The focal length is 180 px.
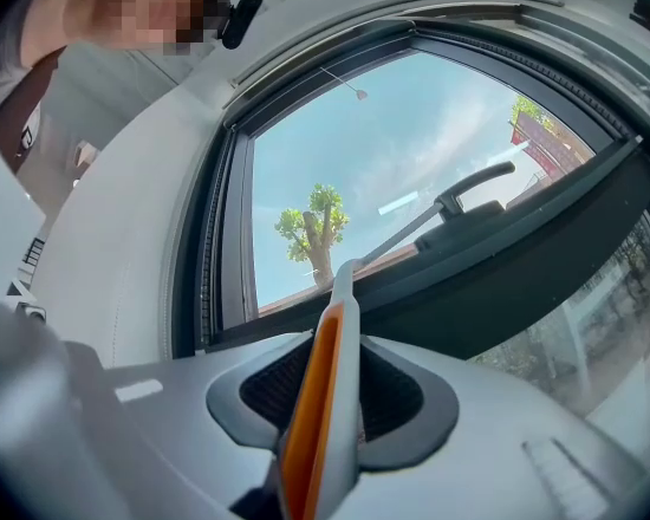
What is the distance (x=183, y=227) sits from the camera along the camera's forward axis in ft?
1.13

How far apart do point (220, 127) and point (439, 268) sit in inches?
33.57

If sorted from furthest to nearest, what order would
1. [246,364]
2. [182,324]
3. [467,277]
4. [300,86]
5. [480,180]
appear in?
[300,86] > [182,324] > [480,180] > [467,277] > [246,364]

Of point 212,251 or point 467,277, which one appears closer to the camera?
point 467,277

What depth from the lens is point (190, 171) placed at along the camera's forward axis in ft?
1.34

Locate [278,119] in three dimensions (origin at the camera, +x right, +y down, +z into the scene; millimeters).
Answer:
(-198, -560, 593)

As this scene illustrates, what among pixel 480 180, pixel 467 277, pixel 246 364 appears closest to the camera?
pixel 246 364

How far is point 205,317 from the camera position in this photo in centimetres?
27.0

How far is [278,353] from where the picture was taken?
7.6 cm

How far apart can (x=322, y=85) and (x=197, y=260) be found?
70.6 cm

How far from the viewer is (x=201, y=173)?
0.42m

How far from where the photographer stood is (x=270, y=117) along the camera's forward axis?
1.852ft

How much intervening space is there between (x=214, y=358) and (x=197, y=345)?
0.882ft

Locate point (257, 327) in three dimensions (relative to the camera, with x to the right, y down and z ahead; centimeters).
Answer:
(-9.0, 9.0, 22.5)

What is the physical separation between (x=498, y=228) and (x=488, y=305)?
71 mm

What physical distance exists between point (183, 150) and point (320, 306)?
59.1cm

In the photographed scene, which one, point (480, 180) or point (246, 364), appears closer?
point (246, 364)

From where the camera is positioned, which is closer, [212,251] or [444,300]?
[444,300]

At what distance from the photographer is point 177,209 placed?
34.5 cm

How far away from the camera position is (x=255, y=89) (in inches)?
22.90

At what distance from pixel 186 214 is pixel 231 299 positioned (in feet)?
0.79

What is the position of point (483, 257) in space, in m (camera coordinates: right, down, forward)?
(0.130, -0.001, 0.115)

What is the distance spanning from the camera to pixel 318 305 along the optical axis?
0.18 metres
